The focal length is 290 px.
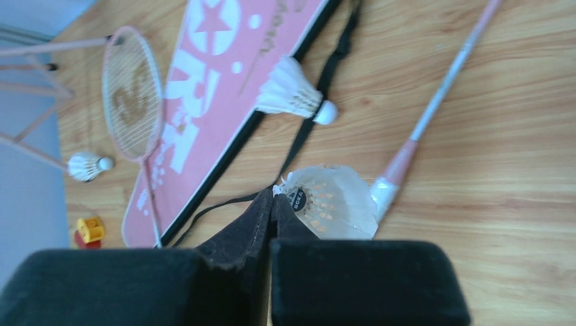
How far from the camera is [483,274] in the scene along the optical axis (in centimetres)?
25.9

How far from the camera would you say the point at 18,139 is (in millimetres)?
573

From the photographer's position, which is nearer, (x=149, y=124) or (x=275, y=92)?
(x=275, y=92)

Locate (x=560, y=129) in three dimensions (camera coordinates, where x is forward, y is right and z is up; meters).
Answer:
(0.226, 0.216, 0.025)

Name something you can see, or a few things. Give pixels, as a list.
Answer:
- shuttlecock (332,204)

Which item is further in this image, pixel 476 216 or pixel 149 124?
pixel 149 124

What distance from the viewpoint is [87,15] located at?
65.1 centimetres

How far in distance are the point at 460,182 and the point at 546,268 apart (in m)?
0.09

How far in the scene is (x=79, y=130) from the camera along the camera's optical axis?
70.2cm

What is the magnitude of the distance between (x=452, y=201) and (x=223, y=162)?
28.9cm

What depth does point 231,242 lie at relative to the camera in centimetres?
8.1

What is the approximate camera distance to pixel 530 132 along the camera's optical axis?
0.775ft

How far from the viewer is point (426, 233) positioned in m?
0.28

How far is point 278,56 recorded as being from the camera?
13.61 inches

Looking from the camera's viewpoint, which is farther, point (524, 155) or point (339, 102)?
point (339, 102)

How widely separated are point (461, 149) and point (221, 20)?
338 mm

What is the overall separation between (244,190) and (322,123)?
0.16m

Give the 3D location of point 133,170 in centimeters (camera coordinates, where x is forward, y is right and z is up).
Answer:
(57.5, -30.1, -1.9)
